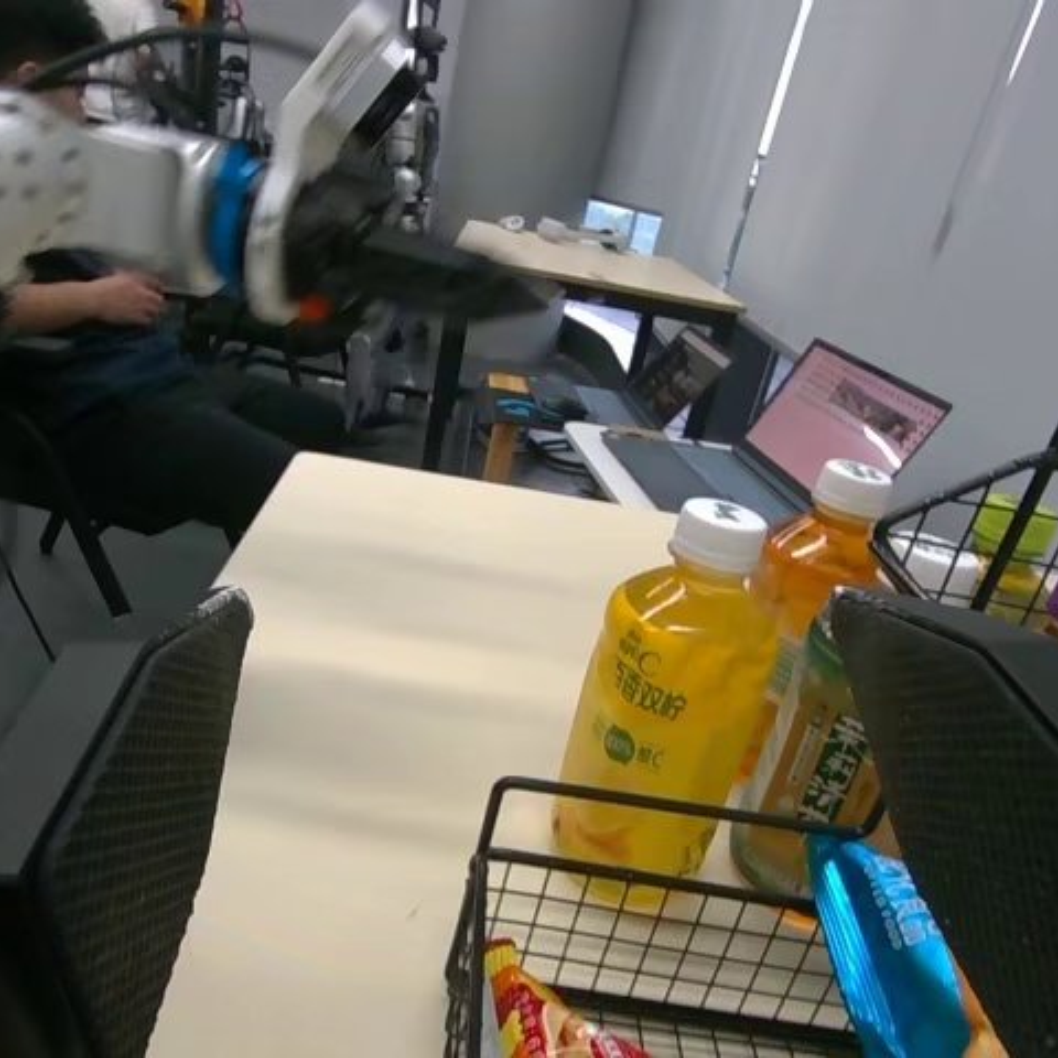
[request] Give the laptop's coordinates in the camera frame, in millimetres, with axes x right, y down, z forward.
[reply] [519, -182, 1255]
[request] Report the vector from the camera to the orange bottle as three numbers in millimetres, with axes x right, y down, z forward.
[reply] [130, 7, 338]
